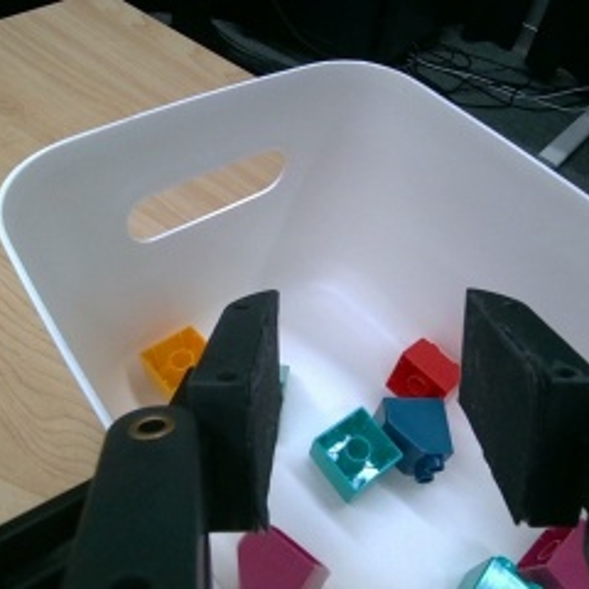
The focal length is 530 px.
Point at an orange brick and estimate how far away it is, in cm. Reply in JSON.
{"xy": [173, 359], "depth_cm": 26.9}
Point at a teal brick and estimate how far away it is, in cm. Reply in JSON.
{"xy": [357, 450], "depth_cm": 25.6}
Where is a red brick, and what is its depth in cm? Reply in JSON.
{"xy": [423, 366], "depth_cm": 27.4}
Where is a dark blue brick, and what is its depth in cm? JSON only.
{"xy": [418, 430], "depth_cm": 25.3}
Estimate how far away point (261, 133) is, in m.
0.236
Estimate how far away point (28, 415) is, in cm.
26.8
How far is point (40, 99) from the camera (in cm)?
42.2
